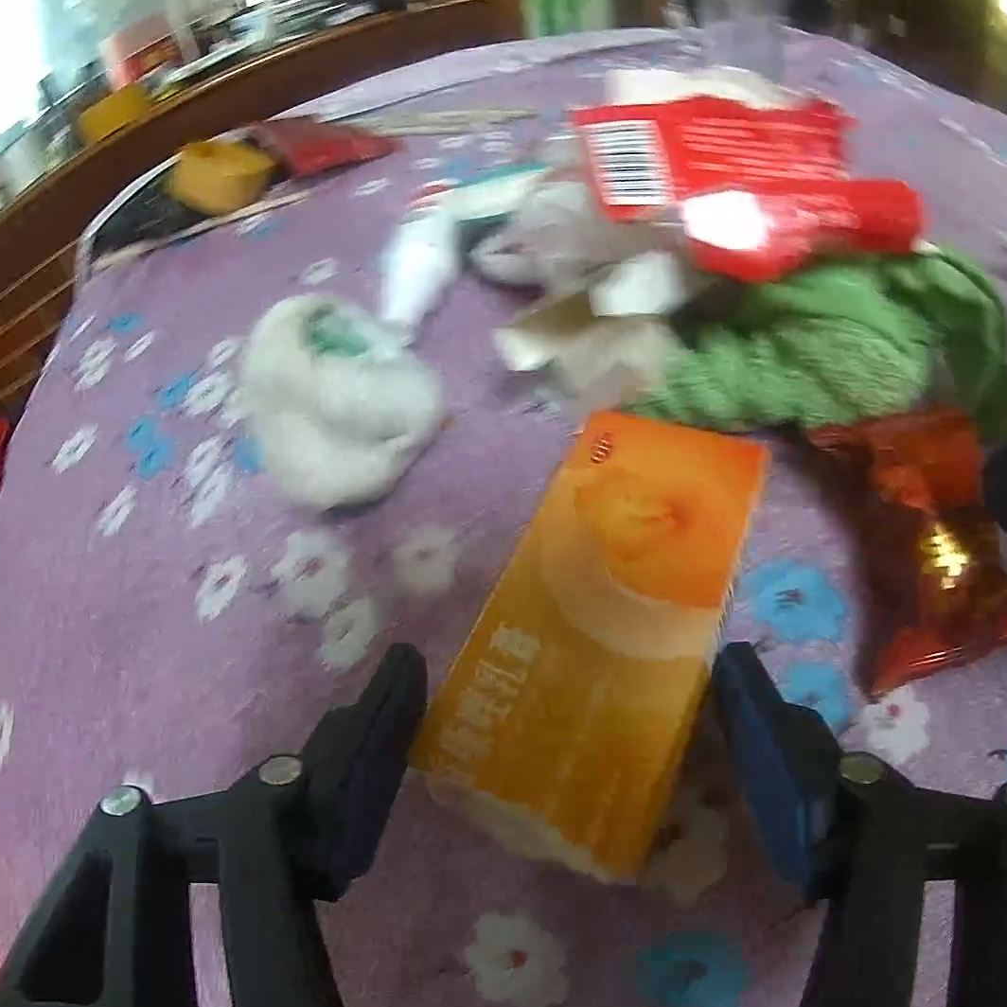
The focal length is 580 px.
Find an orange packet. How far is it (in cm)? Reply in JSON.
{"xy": [556, 727], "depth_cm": 10.3}
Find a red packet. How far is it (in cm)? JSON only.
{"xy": [945, 594], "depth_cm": 11.6}
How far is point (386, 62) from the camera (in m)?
0.577
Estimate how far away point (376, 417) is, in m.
0.146
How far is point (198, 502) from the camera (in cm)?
17.5
